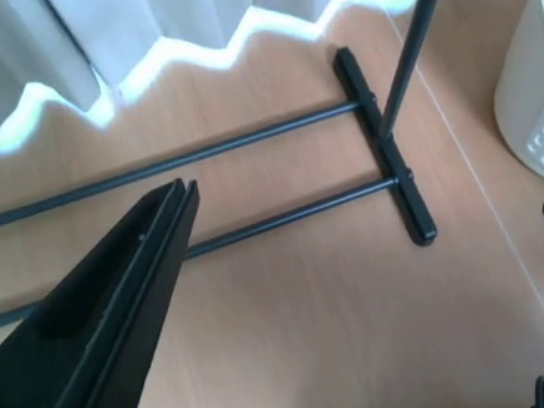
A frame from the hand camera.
* **the spot at pixel x=277, y=211 camera distance:** 840 mm.
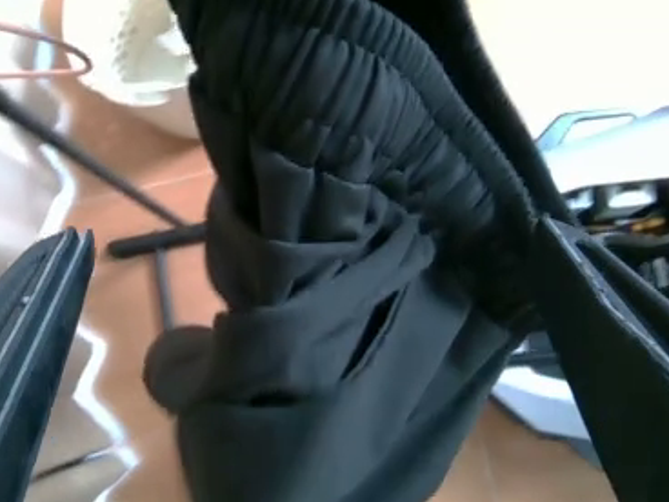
* **the spot at pixel x=631, y=31 camera distance:** 1188 mm.
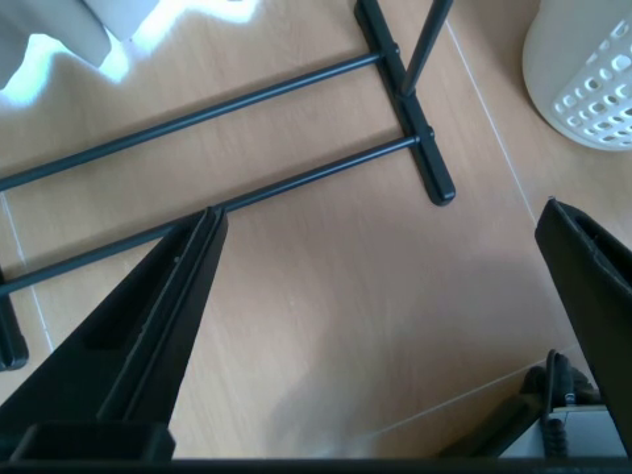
* **the spot at pixel x=475, y=314 camera distance:** 715 mm.
